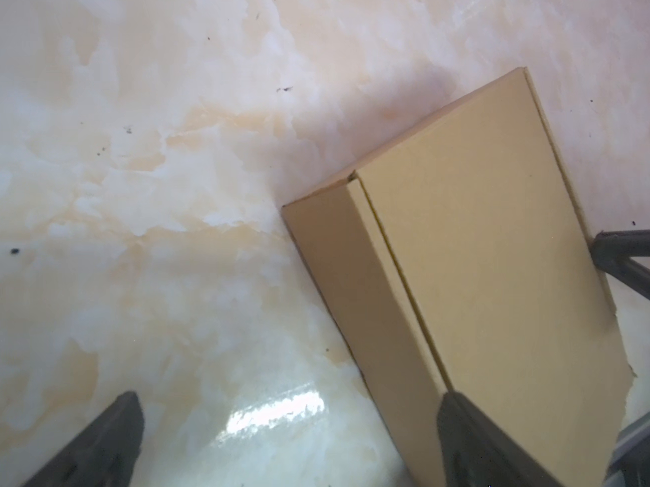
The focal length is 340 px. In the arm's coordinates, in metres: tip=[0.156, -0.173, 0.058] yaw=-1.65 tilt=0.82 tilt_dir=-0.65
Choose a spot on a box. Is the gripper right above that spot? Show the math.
Box: pixel (439, 236)
Spot straight below the gripper: (228, 371)
Gap right in the picture ≈ 0.066 m
Gap up in the picture ≈ 0.050 m
Picture right, in the arm's axes = (cos(yaw), sin(yaw)) = (cos(-1.65), sin(-1.65)) = (-0.079, -0.997)
Picture up, in the arm's axes = (-sin(yaw), cos(yaw)) = (0.997, -0.079)
Move = gap right × picture right + gap up × picture up = 0.066 × (-0.079, -0.997) + 0.050 × (0.997, -0.079) = (0.045, -0.070) m
Goal = tip + move = (0.156, -0.173) + (0.045, -0.070) = (0.201, -0.243) m
Length of the move = √(0.045² + (-0.070)²) = 0.083 m
Lined up (within 0.02 m)? 0.083 ≥ 0.02, so no
